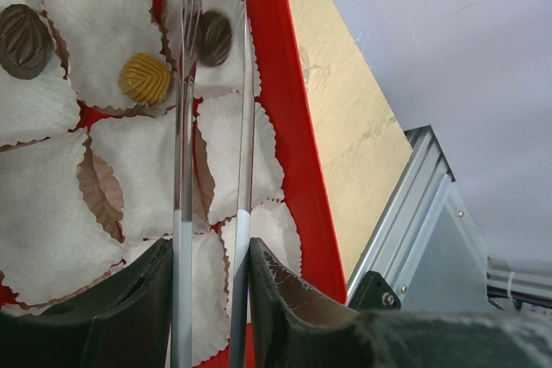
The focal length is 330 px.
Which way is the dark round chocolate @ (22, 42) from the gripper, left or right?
Looks like left.

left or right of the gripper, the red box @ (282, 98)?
Pretty sure it's right.

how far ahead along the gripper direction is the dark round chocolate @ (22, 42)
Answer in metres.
0.085 metres or so.

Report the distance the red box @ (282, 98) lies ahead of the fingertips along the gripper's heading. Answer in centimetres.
12.1 centimetres in the pointing direction.

